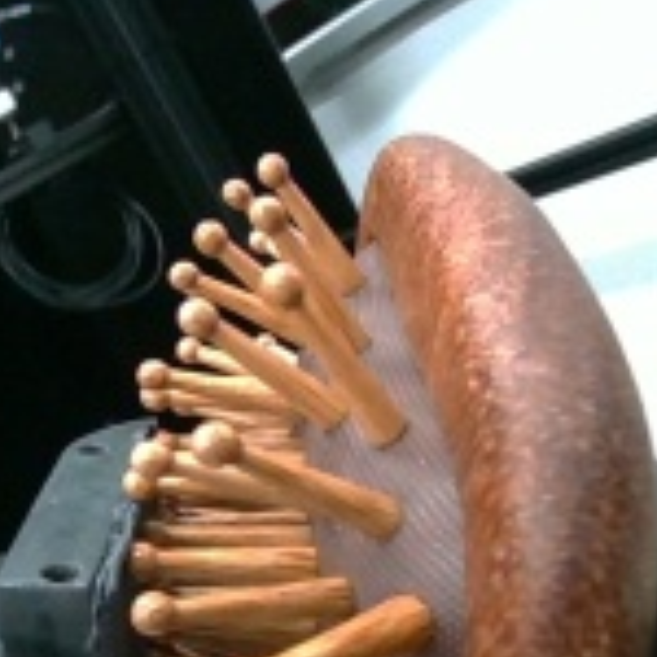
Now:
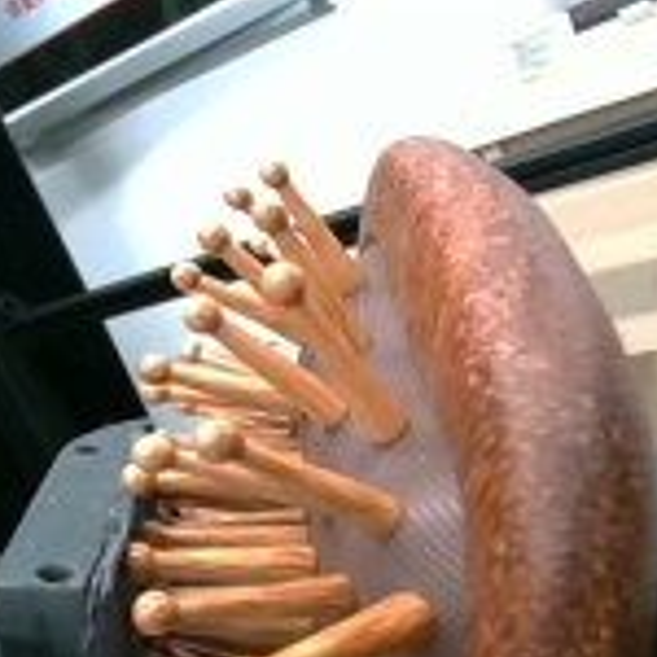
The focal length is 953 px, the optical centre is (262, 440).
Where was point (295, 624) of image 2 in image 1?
moved
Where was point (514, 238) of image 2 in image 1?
on the gripper
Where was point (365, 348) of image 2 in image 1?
moved
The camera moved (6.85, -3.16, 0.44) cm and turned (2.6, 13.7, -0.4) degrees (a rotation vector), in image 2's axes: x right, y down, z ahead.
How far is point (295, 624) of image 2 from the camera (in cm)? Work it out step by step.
Match in image 1: it moved, so can't triangulate
Depth by eye ≈ 9.3 cm
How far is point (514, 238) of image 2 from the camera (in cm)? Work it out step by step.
Match in image 1: it moves with the camera, so can't triangulate
Depth by eye ≈ 8.2 cm
